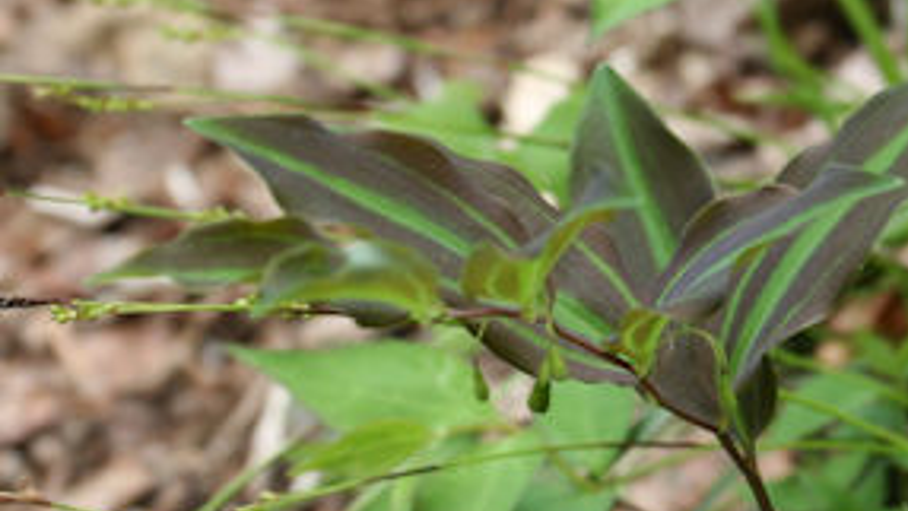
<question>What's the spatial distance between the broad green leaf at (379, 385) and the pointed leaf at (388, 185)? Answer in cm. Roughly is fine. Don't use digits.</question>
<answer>Thirteen centimetres</answer>
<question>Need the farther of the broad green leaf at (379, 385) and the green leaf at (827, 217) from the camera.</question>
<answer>The broad green leaf</answer>
